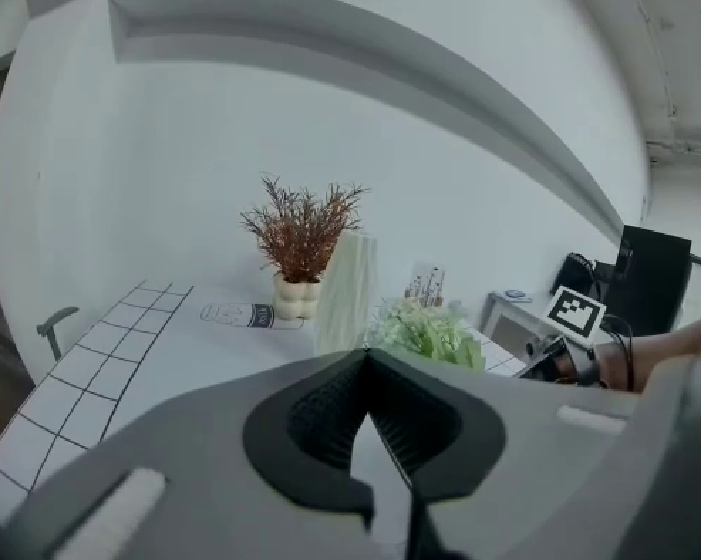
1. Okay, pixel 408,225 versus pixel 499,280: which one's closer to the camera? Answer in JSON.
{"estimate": "pixel 408,225"}
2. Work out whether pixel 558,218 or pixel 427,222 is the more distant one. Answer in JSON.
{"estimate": "pixel 558,218"}
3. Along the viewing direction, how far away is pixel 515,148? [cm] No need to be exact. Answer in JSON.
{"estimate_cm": 64}
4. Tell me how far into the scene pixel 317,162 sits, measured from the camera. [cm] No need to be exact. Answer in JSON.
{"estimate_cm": 53}
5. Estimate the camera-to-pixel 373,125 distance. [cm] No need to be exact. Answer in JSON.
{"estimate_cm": 51}
